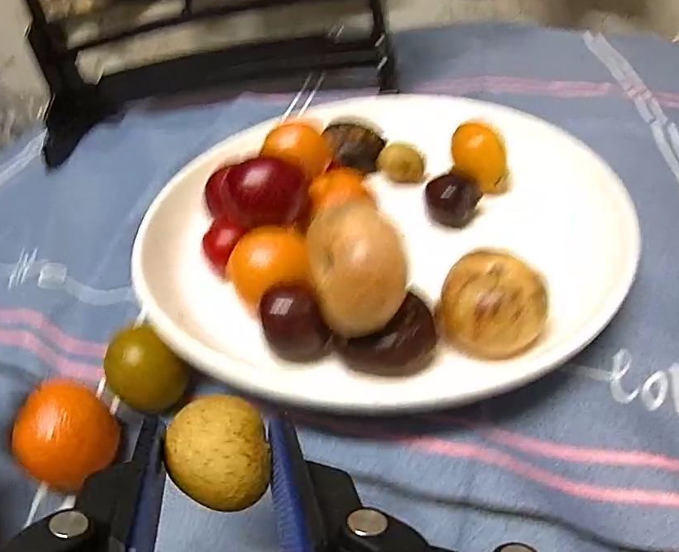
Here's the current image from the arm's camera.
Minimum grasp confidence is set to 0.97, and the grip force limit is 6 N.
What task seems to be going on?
Sorting or moving produce by gripper
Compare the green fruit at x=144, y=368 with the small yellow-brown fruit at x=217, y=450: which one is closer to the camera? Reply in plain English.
Closer: the small yellow-brown fruit
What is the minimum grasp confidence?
The minimum grasp confidence is 0.97.
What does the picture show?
A gripper holds a round yellowish item beside a white oval plate of assorted fruit-like items on a blue patterned cloth.
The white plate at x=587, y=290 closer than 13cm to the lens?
No
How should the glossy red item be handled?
Grip gently to avoid bruising or slipping
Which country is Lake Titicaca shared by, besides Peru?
Bolivia
